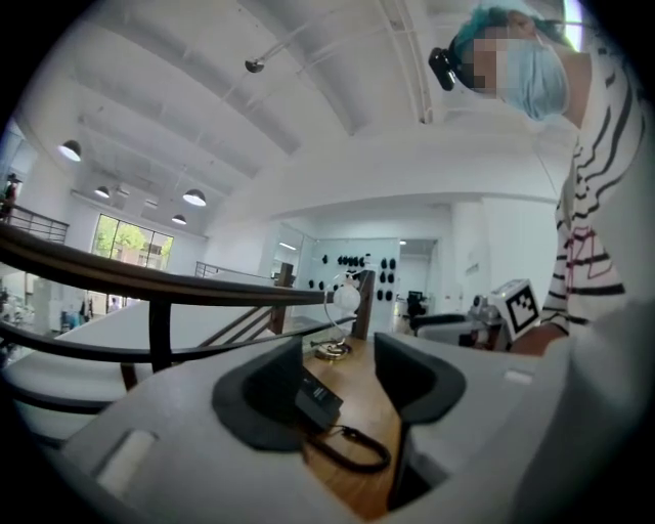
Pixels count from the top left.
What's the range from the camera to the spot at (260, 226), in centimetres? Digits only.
348.3
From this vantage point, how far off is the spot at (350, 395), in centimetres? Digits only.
40.3
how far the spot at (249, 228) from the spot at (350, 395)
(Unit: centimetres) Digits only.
413.2
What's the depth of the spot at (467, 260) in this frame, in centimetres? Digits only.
200.8
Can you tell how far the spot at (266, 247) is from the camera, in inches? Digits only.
134.7
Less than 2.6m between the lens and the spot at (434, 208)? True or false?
false
